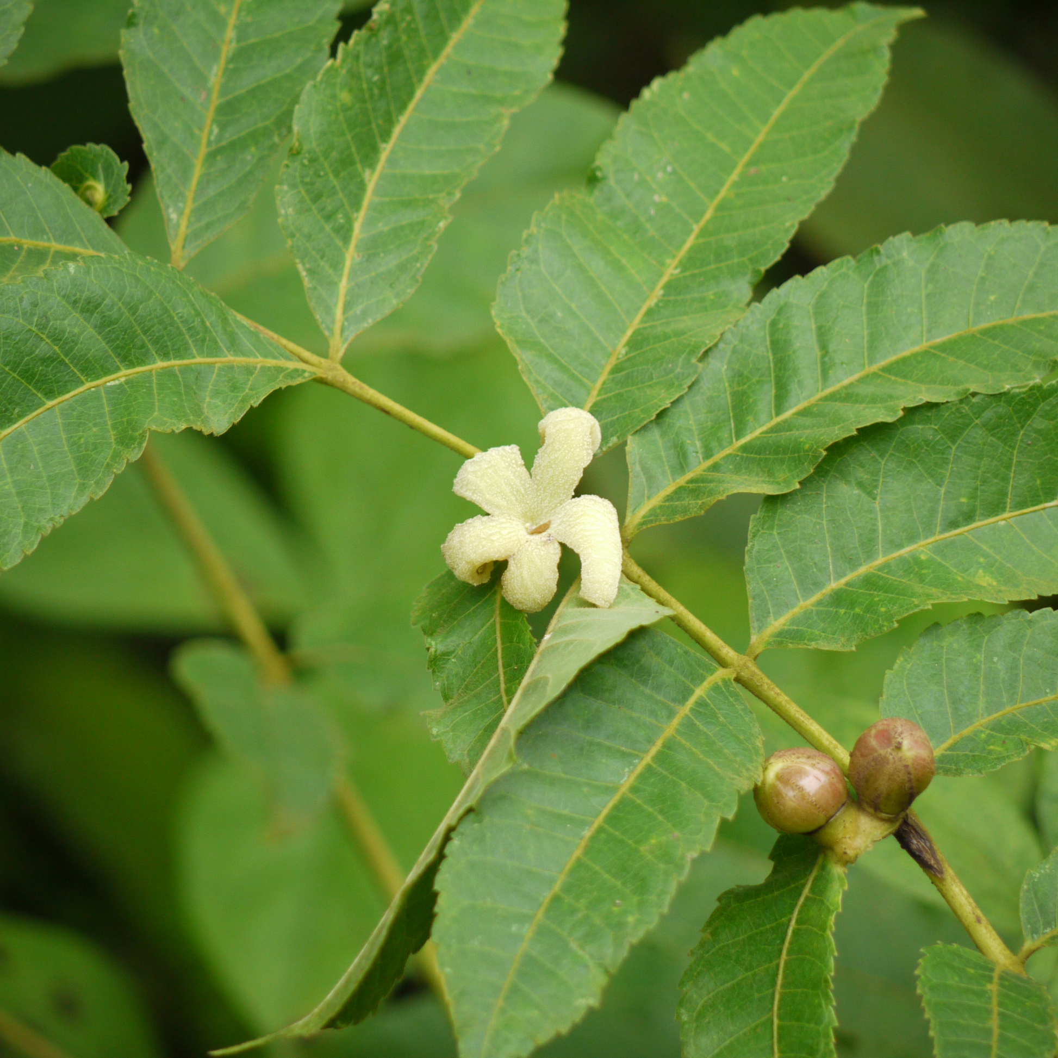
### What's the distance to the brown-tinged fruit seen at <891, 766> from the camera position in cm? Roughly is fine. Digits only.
22

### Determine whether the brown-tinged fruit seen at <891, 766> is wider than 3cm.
No.

